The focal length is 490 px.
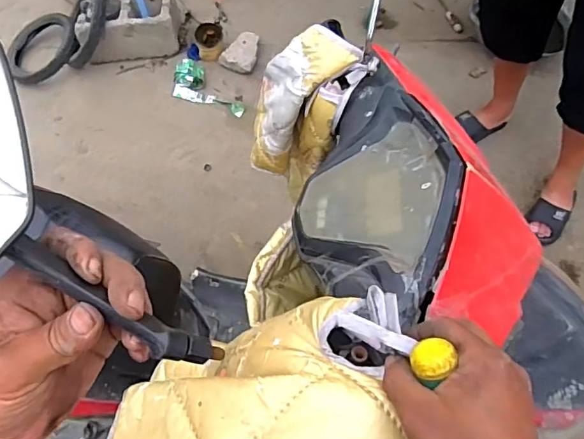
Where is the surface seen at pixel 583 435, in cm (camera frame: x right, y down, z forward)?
(33.2, 24.6, 61.8)

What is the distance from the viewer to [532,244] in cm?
51.2

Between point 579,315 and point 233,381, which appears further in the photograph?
point 579,315

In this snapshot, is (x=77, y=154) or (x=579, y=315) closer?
(x=579, y=315)

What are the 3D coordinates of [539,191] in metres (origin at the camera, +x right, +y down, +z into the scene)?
(0.630, -0.077, 1.316)

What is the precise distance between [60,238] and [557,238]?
1.227 meters

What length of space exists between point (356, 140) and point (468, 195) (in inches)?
5.56

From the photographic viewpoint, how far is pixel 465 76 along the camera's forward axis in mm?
1473

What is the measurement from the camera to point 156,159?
4.944ft

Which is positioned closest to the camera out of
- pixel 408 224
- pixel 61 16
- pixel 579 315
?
pixel 408 224

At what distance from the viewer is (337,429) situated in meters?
0.354

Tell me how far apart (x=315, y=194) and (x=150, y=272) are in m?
0.391

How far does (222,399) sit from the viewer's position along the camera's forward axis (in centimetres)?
37.7

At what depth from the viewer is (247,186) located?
1452 millimetres

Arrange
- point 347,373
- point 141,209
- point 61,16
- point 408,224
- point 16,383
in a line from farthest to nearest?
point 61,16, point 141,209, point 408,224, point 347,373, point 16,383

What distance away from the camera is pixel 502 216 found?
477 mm

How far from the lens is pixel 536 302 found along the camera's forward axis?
2.033 feet

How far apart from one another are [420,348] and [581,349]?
15.50 inches

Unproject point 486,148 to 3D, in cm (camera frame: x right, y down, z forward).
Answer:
(55.9, -20.9, 146.3)

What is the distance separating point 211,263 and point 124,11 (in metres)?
0.876

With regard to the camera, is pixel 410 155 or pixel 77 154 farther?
pixel 77 154

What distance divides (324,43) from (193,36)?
4.067ft

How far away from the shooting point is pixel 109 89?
1.597 meters
